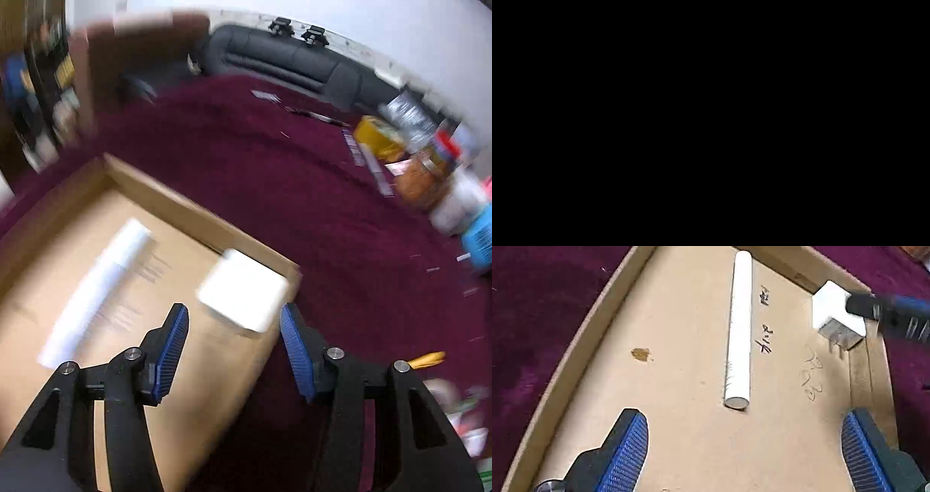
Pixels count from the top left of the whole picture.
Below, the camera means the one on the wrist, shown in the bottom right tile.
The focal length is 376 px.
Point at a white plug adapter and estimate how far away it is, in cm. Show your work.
Pixel: (833, 304)
Endpoints: (814, 294), (861, 341)
Size in pixels = √((861 − 814)² + (341 − 294)²) = 66 px
True size ≈ 5.9 cm
Distance from the camera = focal length × true size / size in pixels = 376 × 5.9 / 66 = 33.6 cm
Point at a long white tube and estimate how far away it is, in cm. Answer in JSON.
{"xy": [739, 328], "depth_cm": 26.1}
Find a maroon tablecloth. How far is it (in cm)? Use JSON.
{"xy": [493, 251], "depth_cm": 19.4}
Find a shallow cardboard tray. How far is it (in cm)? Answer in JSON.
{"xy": [618, 285], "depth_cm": 20.4}
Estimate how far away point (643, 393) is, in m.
0.200
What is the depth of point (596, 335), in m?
0.193
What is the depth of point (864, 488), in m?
0.091
